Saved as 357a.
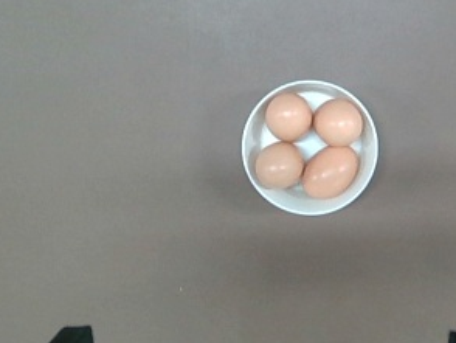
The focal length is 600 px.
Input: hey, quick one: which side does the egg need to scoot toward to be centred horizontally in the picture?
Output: left
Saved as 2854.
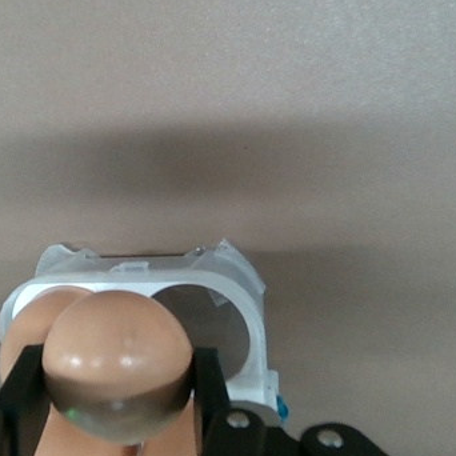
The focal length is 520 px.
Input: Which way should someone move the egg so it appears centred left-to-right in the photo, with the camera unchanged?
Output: right
